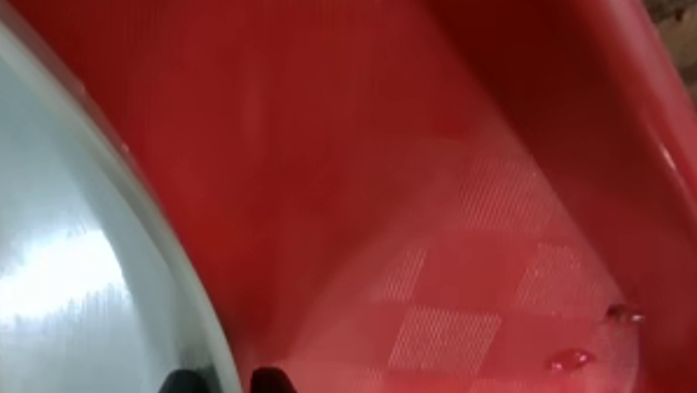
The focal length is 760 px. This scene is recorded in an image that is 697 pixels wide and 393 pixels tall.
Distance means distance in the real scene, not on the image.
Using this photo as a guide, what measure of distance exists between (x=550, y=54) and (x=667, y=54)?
0.013 metres

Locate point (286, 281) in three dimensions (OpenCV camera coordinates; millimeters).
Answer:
(-8, 11, 97)

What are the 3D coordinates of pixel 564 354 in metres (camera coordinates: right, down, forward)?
(0.028, 0.021, 0.110)

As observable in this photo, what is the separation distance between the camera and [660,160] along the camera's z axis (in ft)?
0.293

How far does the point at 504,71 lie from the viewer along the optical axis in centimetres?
8.1

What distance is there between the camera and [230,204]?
0.289 ft

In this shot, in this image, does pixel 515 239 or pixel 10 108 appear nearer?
pixel 10 108

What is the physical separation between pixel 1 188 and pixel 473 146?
0.053m

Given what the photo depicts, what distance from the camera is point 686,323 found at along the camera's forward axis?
105 mm

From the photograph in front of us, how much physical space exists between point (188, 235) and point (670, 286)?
0.059m

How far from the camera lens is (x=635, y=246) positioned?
0.321 ft

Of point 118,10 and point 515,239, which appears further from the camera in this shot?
point 515,239

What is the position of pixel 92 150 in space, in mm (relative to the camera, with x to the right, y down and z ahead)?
(-27, -5, 78)

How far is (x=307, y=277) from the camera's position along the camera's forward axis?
0.317 ft

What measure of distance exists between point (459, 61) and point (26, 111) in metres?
0.045

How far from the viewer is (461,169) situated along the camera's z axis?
8.9 centimetres

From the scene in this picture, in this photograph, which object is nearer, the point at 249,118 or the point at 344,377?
the point at 249,118

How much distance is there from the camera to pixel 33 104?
0.074 m

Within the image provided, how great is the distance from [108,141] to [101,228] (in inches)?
0.44

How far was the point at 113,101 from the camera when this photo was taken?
78mm
